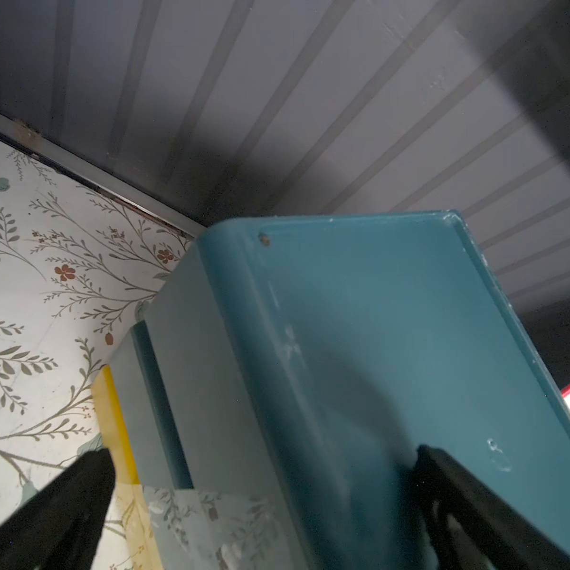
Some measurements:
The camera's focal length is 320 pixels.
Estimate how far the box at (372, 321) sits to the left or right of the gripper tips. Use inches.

Roughly 1.5 in right.

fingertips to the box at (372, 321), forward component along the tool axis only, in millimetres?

Looks like 30 mm.

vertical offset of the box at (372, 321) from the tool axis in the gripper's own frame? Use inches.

You'd move 1.1 in up.

